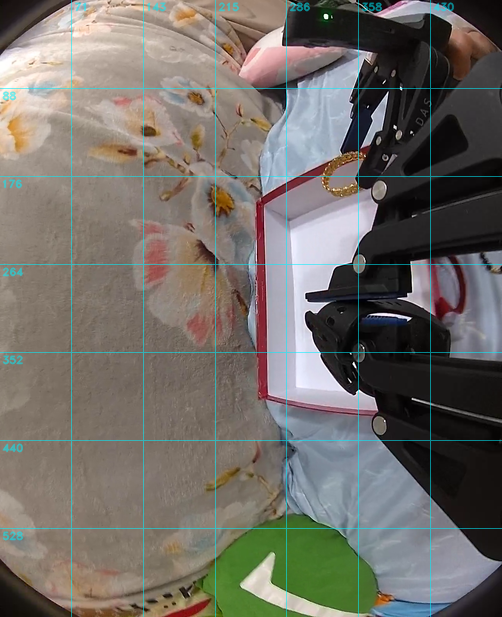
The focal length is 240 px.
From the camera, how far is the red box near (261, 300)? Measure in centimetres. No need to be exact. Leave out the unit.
36
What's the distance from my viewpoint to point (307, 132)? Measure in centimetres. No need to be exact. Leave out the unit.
43
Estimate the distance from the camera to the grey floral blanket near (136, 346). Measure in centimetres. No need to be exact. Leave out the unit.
26
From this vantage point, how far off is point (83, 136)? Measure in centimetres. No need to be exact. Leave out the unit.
22
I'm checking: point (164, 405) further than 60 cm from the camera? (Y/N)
N.
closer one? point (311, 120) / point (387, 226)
point (387, 226)
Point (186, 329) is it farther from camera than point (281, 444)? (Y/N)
N.
